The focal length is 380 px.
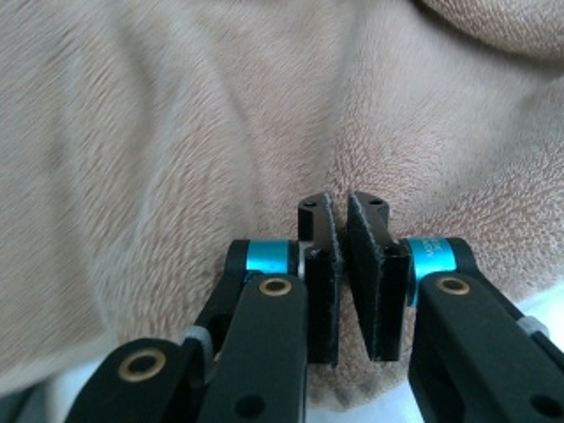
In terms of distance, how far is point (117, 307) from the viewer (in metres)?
0.103

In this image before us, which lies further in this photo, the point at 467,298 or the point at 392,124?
the point at 392,124

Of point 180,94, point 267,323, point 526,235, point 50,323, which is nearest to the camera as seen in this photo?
point 267,323

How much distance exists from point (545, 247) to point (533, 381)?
0.070 m

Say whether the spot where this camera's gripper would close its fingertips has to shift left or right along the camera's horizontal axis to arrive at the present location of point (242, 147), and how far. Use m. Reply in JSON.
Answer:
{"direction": "left", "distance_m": 0.029}

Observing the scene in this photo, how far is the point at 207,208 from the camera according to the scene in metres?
0.111

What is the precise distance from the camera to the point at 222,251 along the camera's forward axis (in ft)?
0.342

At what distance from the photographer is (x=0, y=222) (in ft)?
0.475

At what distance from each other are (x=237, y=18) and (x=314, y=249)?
15.2 cm

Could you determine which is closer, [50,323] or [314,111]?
[50,323]

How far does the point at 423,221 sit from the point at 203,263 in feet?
0.236

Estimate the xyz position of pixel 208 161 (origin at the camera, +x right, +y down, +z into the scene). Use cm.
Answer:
(-2.3, -1.6, 12.3)

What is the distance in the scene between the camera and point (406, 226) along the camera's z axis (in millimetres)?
128

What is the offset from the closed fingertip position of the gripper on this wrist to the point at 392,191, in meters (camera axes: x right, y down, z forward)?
(0.027, -0.014, 0.027)

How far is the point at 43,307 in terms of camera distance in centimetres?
12.8

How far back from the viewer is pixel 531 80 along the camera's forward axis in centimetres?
18.0

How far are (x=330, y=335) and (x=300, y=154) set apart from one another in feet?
0.304

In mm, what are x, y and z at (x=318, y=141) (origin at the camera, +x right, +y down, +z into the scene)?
(15, -29, 161)

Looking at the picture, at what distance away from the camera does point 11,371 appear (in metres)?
0.114

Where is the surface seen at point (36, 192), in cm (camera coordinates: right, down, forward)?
(-9.5, -0.7, 15.2)

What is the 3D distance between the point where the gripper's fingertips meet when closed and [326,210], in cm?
1.2

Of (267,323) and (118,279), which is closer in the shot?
(267,323)

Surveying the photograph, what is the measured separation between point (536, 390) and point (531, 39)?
0.193 m

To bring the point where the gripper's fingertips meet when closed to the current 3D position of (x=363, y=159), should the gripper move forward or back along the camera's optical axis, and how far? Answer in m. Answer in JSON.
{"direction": "forward", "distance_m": 0.035}

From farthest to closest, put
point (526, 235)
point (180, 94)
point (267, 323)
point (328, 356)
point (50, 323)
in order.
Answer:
point (180, 94)
point (50, 323)
point (526, 235)
point (328, 356)
point (267, 323)

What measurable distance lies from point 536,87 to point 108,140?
0.633ft

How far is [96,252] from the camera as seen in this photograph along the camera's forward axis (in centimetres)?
12.0
